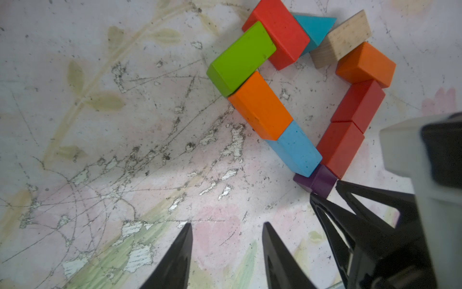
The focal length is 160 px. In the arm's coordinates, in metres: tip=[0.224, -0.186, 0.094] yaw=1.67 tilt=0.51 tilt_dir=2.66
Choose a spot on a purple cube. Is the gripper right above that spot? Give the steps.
Purple cube: pixel (318, 181)
Where the gripper would land: (205, 187)
Gap right in the image: about 0.122 m
Gap up in the image: about 0.004 m
Image right, in the arm's axes = (cos(yaw), sin(yaw)) = (cos(1.67), sin(1.67)) = (-0.099, 0.995)
Image up, in the arm's axes = (-sin(yaw), cos(yaw)) = (-0.995, -0.099)
Move = gap right * image right + gap up * image up = 0.122 * (-0.099, 0.995) + 0.004 * (-0.995, -0.099) = (-0.016, 0.121) m
Goal = tip + move = (0.224, -0.186) + (-0.016, 0.121) = (0.208, -0.065) m
Length of the move = sqrt((-0.016)^2 + 0.121^2) = 0.122 m
Lined up (within 0.02 m)? 0.122 >= 0.02, so no
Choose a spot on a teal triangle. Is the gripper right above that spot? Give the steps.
Teal triangle: pixel (314, 27)
Where the gripper would land: (205, 187)
Gap right in the image: about 0.106 m
Gap up in the image: about 0.153 m
Image right, in the arm's axes = (cos(yaw), sin(yaw)) = (cos(1.67), sin(1.67)) = (-0.099, 0.995)
Image up, in the arm's axes = (-sin(yaw), cos(yaw)) = (-0.995, -0.099)
Move = gap right * image right + gap up * image up = 0.106 * (-0.099, 0.995) + 0.153 * (-0.995, -0.099) = (-0.163, 0.090) m
Goal = tip + move = (0.224, -0.186) + (-0.163, 0.090) = (0.061, -0.096) m
Length of the move = sqrt((-0.163)^2 + 0.090^2) = 0.186 m
Lined up (within 0.02 m)? 0.186 >= 0.02, so no
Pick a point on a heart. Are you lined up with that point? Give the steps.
Heart: pixel (297, 147)
Where the gripper would land: (205, 187)
Gap right in the image: about 0.092 m
Gap up in the image: about 0.040 m
Image right, in the arm's axes = (cos(yaw), sin(yaw)) = (cos(1.67), sin(1.67)) = (-0.099, 0.995)
Image up, in the arm's axes = (-sin(yaw), cos(yaw)) = (-0.995, -0.099)
Move = gap right * image right + gap up * image up = 0.092 * (-0.099, 0.995) + 0.040 * (-0.995, -0.099) = (-0.049, 0.088) m
Goal = tip + move = (0.224, -0.186) + (-0.049, 0.088) = (0.175, -0.098) m
Length of the move = sqrt((-0.049)^2 + 0.088^2) = 0.101 m
Lined up (within 0.02 m)? 0.101 >= 0.02, so no
